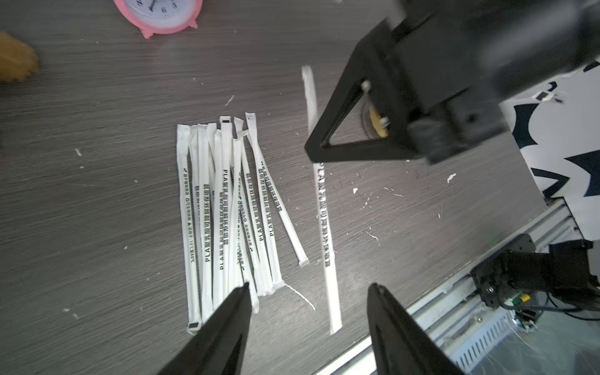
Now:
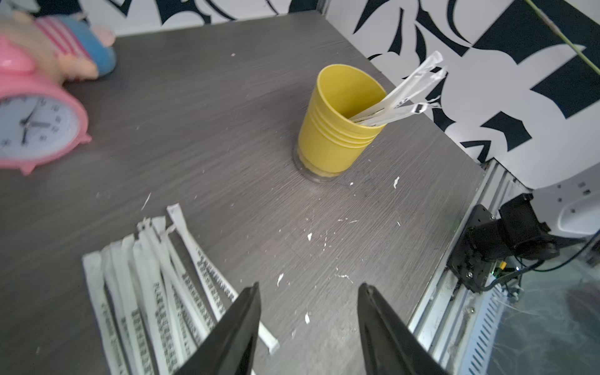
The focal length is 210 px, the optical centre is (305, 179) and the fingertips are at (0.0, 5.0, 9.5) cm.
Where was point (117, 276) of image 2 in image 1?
[199, 152]
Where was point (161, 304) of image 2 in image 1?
[225, 188]
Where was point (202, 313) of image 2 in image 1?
[254, 210]
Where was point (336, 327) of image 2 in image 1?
[354, 273]
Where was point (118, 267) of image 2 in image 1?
[201, 145]
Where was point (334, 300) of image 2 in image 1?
[359, 251]
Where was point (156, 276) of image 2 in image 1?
[227, 164]
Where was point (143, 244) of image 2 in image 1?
[223, 135]
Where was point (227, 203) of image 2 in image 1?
[293, 130]
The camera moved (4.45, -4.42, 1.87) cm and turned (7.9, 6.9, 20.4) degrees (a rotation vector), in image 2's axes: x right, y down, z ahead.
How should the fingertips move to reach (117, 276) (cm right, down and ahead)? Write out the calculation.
In image 1: (199, 152)
Lens distortion: small, but non-square pixels can throw off triangulation
Depth by eye ≈ 23.7 cm
Right of the camera ≈ -21.4 cm
Down from the camera ≈ 10.3 cm
Offset = (right, down, depth) - fingertips = (-21.4, 10.3, 23.7) - (0.0, 5.0, 9.5) = (-21.4, 5.3, 14.2) cm
Would the fingertips close on that exact spot? no
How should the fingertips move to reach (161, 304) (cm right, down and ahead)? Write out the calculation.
In image 1: (225, 188)
Lens distortion: small, but non-square pixels can throw off triangulation
Depth by eye ≈ 23.7 cm
Right of the camera ≈ -16.4 cm
Down from the camera ≈ 13.2 cm
Offset = (right, down, depth) - fingertips = (-16.4, 13.2, 23.7) - (0.0, 5.0, 9.5) = (-16.4, 8.2, 14.2) cm
Would the fingertips close on that exact spot? no
